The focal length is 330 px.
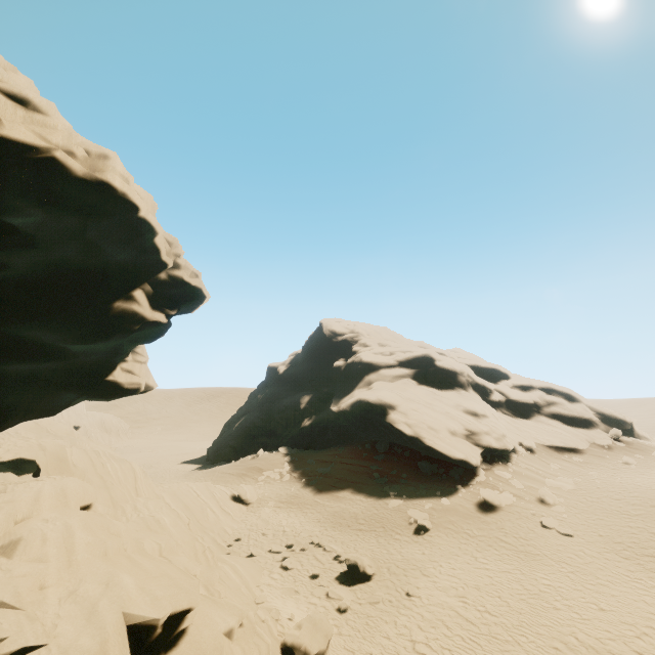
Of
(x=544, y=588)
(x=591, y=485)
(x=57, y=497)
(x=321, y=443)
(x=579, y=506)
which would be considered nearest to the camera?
(x=57, y=497)

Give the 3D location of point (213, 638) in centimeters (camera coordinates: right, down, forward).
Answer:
(-228, 621, 655)

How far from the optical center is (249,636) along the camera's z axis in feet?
23.7

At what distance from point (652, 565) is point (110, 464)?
28443mm

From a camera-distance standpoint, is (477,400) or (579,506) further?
(477,400)

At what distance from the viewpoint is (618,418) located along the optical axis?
122ft

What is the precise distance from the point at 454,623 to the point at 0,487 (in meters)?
15.6

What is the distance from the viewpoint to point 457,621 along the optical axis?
494 inches

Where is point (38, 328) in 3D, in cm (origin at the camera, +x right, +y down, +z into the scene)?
(-804, 1, 911)

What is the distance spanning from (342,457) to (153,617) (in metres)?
27.4

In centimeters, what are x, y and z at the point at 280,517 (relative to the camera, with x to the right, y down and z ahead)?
(-332, 1355, 2338)

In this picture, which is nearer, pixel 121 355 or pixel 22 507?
pixel 22 507

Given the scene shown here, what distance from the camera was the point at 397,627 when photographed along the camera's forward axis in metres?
12.3

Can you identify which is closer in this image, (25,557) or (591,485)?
(25,557)

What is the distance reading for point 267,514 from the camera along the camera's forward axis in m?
23.9

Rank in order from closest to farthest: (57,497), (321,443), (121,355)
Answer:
(57,497) < (121,355) < (321,443)

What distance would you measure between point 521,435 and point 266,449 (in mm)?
29399

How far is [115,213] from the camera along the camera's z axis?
8062mm

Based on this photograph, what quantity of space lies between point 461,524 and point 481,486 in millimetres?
4969

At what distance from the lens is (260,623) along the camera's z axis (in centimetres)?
1097

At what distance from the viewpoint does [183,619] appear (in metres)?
6.17

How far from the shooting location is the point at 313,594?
1438cm

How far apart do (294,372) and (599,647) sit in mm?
42886
